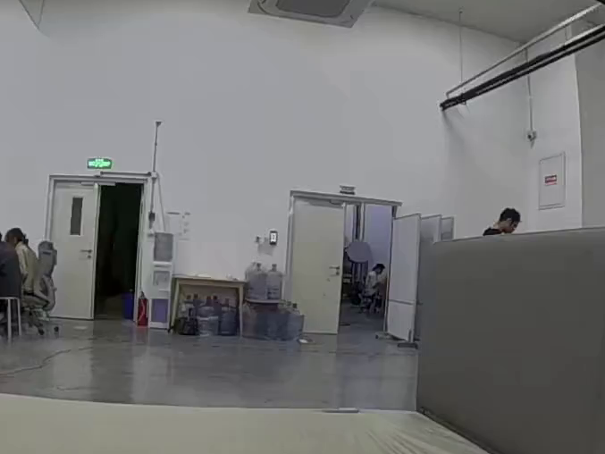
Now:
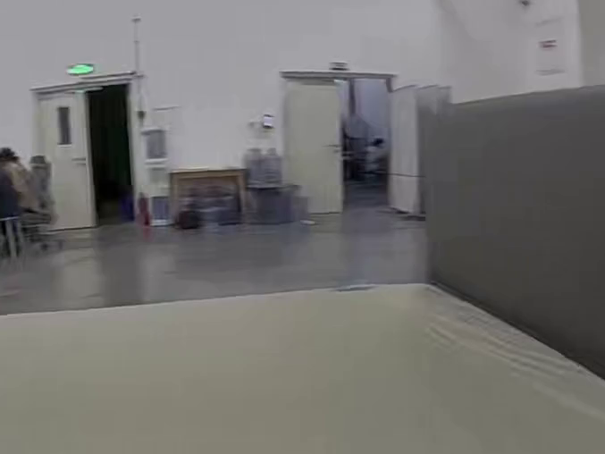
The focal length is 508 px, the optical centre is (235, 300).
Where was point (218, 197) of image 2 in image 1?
[217, 307]
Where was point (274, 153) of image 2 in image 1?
[276, 269]
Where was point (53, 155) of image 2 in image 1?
[61, 243]
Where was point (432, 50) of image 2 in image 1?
[439, 179]
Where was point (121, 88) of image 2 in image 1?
[136, 188]
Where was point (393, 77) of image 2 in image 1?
[399, 204]
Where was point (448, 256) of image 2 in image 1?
[435, 385]
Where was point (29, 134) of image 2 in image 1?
[41, 219]
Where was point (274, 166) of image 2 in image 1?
[275, 282]
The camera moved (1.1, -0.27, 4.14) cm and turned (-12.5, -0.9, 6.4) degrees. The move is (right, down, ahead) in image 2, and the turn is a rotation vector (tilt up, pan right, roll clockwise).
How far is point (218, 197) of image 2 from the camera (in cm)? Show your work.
In image 1: (217, 307)
Lens distortion: small
Without the rotation = (217, 307) rotated by (12.5, 0.9, -6.4) degrees = (219, 197)
Shift in x = 219 - 218 = 1 px, too small to triangulate
Depth by eye ~ 672.4 cm
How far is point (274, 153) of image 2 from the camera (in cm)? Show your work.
In image 1: (276, 269)
Lens distortion: small
Without the rotation = (276, 269) rotated by (12.5, 0.9, -6.4) degrees = (276, 149)
Shift in y = 149 - 153 = -4 px, too small to triangulate
Depth by eye ~ 695.6 cm
